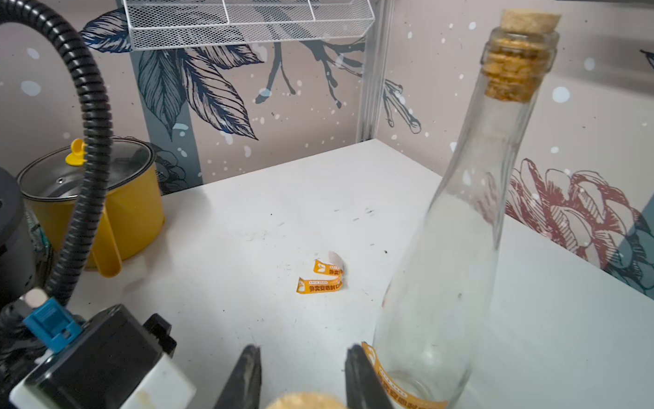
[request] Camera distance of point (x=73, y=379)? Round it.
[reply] Roughly 0.10 meters.
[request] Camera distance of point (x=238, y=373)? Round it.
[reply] Roughly 0.08 meters.
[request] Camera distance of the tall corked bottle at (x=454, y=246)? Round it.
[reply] Roughly 0.19 meters.
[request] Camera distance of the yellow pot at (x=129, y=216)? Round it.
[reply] Roughly 0.42 meters.
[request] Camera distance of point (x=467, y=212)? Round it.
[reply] Roughly 0.19 meters.
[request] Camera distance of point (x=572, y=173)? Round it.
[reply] Roughly 0.53 meters.
